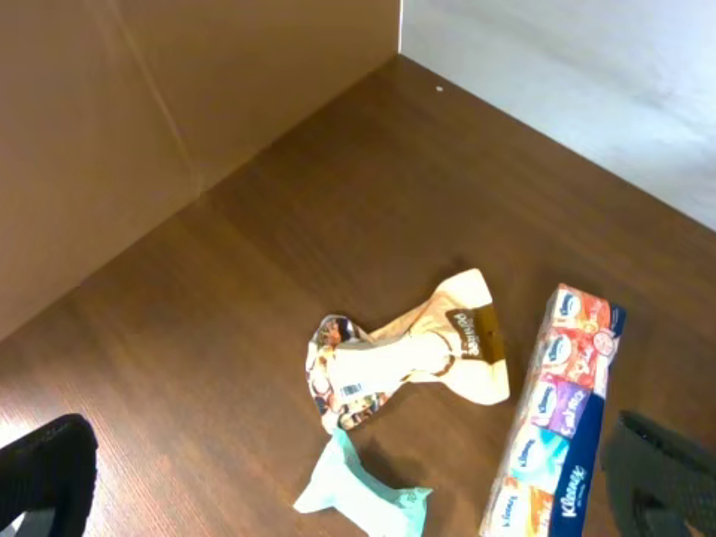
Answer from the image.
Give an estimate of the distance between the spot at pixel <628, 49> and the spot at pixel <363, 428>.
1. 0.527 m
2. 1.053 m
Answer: 1
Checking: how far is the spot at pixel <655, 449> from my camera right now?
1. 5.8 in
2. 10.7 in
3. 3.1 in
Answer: 3
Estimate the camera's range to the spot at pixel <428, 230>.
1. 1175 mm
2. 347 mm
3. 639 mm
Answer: 3
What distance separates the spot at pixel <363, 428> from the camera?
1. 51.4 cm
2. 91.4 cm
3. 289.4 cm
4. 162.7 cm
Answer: 1
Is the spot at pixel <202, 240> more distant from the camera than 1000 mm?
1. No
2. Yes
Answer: 1
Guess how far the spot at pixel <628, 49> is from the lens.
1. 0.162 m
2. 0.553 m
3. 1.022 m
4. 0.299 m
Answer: 2
